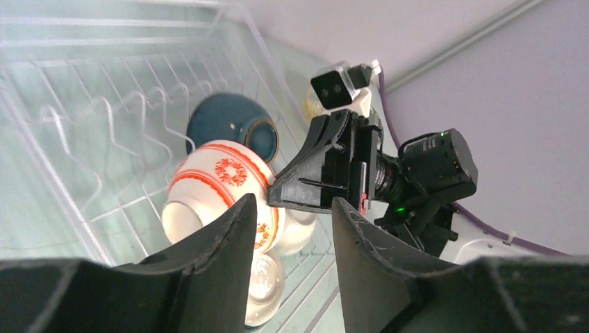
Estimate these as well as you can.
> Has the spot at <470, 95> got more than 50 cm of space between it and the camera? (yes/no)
Yes.
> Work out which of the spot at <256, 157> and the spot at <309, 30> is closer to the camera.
The spot at <256, 157>.
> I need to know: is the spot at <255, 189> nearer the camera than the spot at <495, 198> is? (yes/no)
Yes.
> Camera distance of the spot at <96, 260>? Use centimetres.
Around 30.1 cm.
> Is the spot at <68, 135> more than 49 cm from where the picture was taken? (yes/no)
No.
